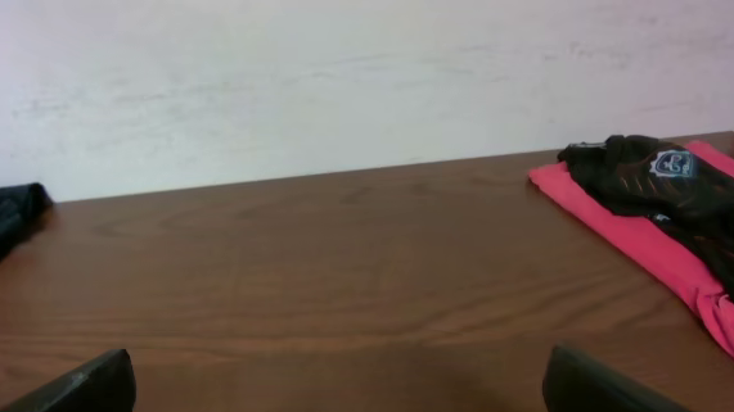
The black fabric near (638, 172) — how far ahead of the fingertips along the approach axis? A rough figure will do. 0.32 m
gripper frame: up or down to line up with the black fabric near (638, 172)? down
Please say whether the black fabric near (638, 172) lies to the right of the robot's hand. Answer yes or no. yes
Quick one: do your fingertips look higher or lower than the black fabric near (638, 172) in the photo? lower
